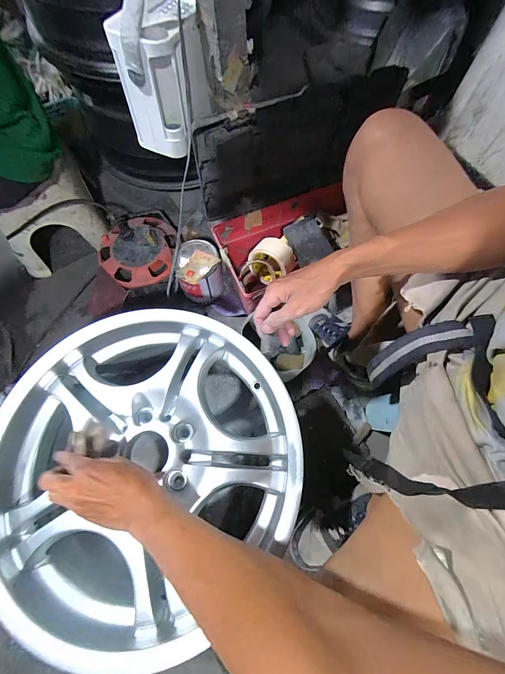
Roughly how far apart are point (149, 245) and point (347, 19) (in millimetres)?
830

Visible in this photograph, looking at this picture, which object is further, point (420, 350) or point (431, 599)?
point (420, 350)

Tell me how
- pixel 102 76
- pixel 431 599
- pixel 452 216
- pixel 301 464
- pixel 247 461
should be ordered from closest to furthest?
pixel 431 599 → pixel 452 216 → pixel 301 464 → pixel 247 461 → pixel 102 76

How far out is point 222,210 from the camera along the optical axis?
63.0 cm

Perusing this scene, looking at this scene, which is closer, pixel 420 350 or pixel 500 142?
pixel 420 350

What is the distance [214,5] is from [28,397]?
2.034 feet

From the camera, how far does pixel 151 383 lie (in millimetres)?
473

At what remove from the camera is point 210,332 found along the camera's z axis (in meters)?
0.499

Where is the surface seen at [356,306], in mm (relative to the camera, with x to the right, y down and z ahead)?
(203, -59, 560)

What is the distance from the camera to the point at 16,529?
401 mm

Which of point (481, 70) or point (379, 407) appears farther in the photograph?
point (379, 407)

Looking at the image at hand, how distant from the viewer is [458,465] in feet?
0.931

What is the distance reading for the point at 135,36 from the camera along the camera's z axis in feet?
1.196

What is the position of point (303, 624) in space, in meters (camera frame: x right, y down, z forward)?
(0.031, 0.177, 0.176)

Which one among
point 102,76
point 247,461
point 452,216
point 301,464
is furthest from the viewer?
point 102,76

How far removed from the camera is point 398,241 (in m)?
0.341

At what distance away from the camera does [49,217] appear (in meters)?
0.632

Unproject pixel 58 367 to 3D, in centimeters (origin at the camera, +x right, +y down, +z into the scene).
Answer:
(-32.7, 5.2, 48.3)

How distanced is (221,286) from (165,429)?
364mm

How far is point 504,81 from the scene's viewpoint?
1.297ft

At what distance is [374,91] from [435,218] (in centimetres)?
36.4

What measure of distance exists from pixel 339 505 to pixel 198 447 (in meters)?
0.303

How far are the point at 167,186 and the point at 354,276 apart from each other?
69.6 centimetres
